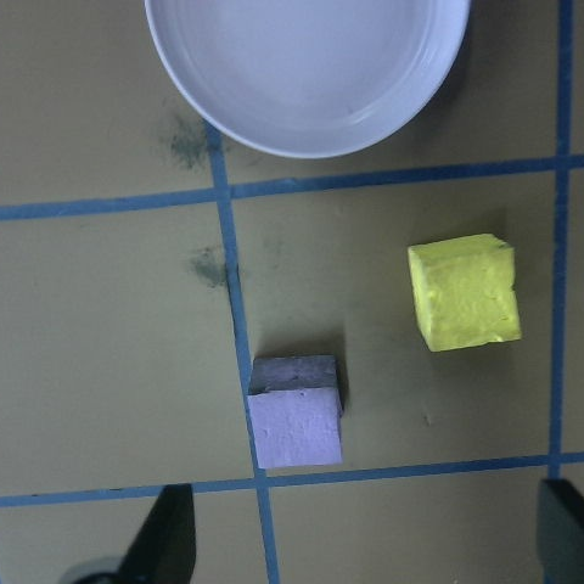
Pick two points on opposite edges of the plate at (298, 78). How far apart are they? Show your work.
Actual span ~ 17.1 cm
Opposite edges: (172, 79), (443, 79)
Apparent span = 443 - 172 = 271 px
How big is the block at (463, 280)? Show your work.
Actual span ~ 7.5 cm
Opposite edges: (458, 238), (473, 346)
Apparent span = sqrt((473 - 458)**2 + (346 - 238)**2) = 109 px
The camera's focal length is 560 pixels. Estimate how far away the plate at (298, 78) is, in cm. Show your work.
Depth = focal length * actual span / apparent span = 560 * 17.1 / 271 = 35.3 cm
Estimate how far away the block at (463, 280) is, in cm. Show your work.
Depth = focal length * actual span / apparent span = 560 * 7.5 / 109 = 38.5 cm
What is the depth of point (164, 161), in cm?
39.3
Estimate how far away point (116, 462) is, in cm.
45.6
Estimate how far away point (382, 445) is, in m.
0.455
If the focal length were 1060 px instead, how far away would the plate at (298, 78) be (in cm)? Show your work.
Depth = focal length * actual span / apparent span = 1060 * 17.1 / 271 = 66.9 cm
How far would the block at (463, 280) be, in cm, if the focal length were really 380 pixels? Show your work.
Depth = focal length * actual span / apparent span = 380 * 7.5 / 109 = 26.1 cm
